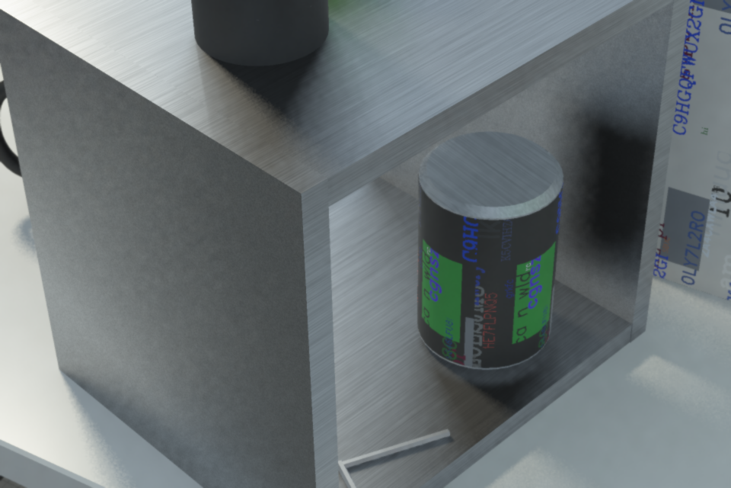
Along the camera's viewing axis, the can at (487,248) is 0.759 m out.
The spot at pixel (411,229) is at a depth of 0.913 m.
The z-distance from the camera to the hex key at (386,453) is 0.765 m.
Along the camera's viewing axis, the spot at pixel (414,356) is 0.825 m out.
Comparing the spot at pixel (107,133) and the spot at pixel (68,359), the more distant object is the spot at pixel (68,359).
